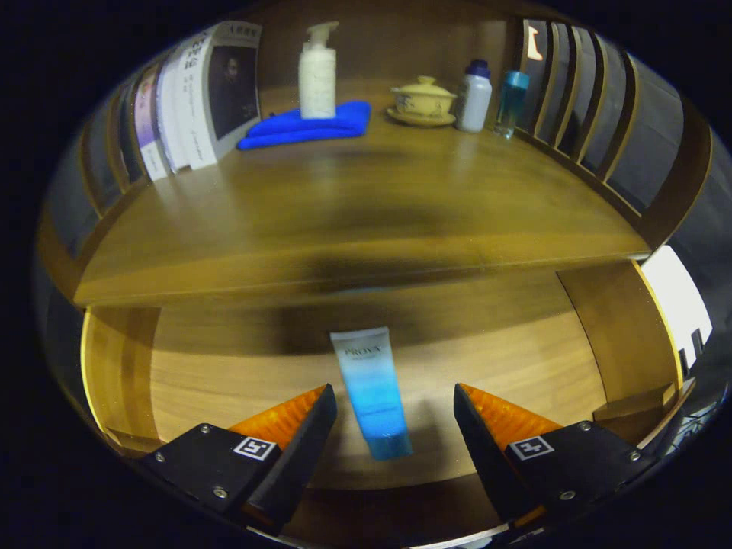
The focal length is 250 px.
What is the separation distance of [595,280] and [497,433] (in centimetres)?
22.8

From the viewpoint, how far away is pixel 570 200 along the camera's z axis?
0.508ft

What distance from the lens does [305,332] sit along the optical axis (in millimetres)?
206

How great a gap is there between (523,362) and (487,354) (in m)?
0.039

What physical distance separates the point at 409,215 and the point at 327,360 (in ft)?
0.469

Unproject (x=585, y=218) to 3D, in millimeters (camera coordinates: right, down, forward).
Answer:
(172, -55, 137)

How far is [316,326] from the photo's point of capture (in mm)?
209

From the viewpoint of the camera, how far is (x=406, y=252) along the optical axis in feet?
0.371

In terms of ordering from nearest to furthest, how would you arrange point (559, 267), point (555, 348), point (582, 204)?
1. point (559, 267)
2. point (582, 204)
3. point (555, 348)

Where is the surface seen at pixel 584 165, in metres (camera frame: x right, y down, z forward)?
(0.256, -0.160, 0.184)

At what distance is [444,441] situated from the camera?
14.8 cm

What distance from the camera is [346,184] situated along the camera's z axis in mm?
154

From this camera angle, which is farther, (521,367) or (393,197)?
(521,367)

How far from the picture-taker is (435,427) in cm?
15.6

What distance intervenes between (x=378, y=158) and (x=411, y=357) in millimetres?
187

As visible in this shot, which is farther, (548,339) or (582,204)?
(548,339)

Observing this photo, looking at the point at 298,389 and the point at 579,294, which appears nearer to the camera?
the point at 298,389

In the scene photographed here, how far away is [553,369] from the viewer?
0.171m

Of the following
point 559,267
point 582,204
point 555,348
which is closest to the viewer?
point 559,267

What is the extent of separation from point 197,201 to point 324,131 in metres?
0.146

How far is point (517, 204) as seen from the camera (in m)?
0.142

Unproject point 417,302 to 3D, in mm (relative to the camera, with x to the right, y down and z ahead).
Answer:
(46, 29, 221)

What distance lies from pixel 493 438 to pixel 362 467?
0.134 m
